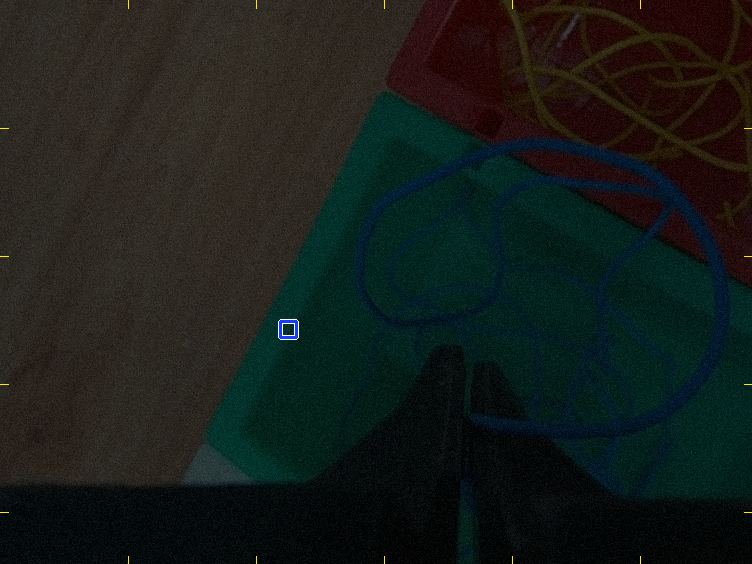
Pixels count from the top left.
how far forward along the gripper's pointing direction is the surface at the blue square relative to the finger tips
4.4 cm
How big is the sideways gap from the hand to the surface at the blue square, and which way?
left by 5.4 cm
